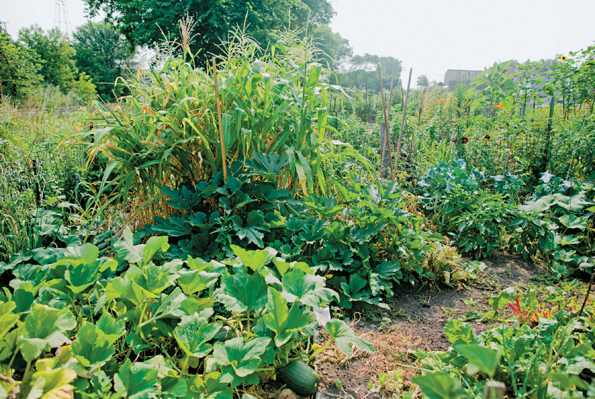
the depth at the large green squash leaf located at <44, 330> (m)? Leave out the unit. Answer: 1.32
I want to know how far the surface at <370, 225> is from the camera. Measure in m. Leave out the unit. Answer: 2.33
What is the distance between the camera and the leafy green plant located at <465, 207> (m)? Leave out the unit. Answer: 3.12
Determine whether the surface at <349, 237> is positioned at a distance of less than 3.2 m from the camera. True or false? Answer: true
So how far away from us is the surface at <207, 100> in this picture (m)? Leave out the unit. Answer: 2.49
Estimate depth: the surface at <242, 197>. Measure in m. Leave out the unit. Answer: 2.25
